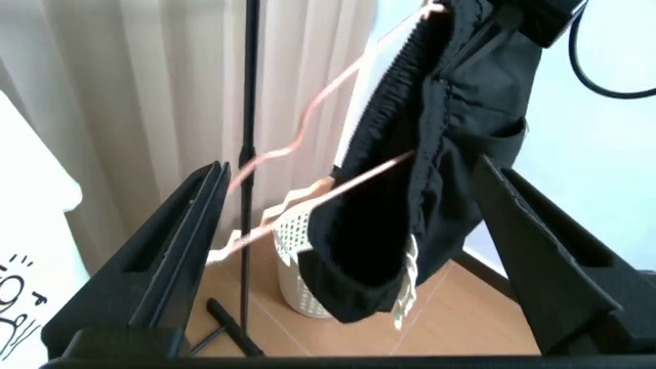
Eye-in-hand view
Estimate how far from the lens pixel column 171, row 114 is.
36.5in
depth of pixel column 110, row 243
39.0in
What's the z-distance of pixel column 537, row 112 from the camera?
45.6in
Which of pixel column 312, row 14 or pixel column 306, row 88 is the shorter distance from the camera?
pixel column 312, row 14
